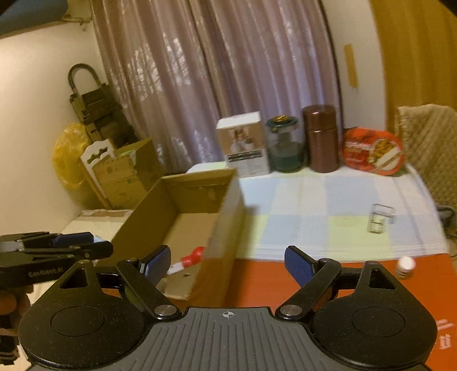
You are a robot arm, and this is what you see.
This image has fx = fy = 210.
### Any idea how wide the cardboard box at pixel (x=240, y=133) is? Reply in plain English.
About 13.4 centimeters, judging by the image.

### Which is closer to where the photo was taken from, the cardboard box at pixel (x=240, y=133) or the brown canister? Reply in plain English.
The brown canister, I think.

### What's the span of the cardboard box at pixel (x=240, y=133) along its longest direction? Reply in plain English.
close to 20.1 centimeters

